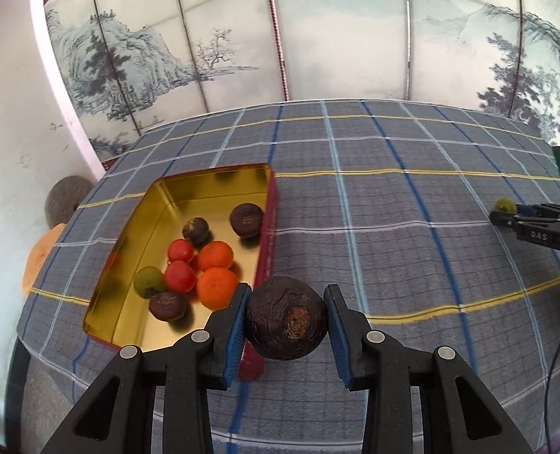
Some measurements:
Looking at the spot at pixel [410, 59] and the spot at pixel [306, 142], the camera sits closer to the spot at pixel [306, 142].
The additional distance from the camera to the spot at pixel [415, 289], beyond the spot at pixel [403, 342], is 32 millimetres.
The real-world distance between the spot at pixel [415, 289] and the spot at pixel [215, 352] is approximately 200 millimetres.
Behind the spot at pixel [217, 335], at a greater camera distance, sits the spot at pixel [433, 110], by 408 millimetres.
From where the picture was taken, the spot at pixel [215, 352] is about 69 millimetres away.
